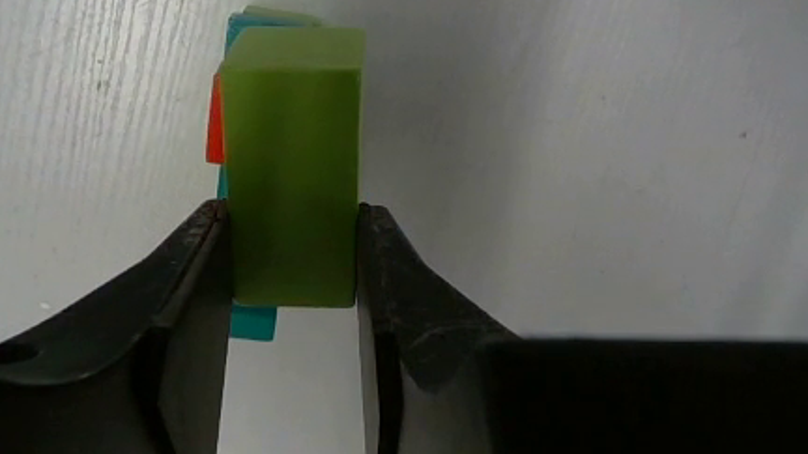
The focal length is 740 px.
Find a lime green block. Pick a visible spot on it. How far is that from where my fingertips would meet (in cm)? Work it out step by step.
Where the fingertips would meet: pixel (296, 222), depth ≈ 14.9 cm
Lime green block: pixel (288, 77), depth ≈ 12.4 cm
Forward = object depth - fingertip depth = 12.4 - 14.9 = -2.5 cm
Right of the fingertips ≈ 0.0 cm
Down from the fingertips ≈ -2.7 cm
Distance = √(forward² + right² + down²) = √((-2.5)² + 0.0² + (-2.7)²) = 3.7 cm
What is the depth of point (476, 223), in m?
0.283
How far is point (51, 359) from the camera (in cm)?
7.1
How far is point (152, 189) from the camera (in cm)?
27.2
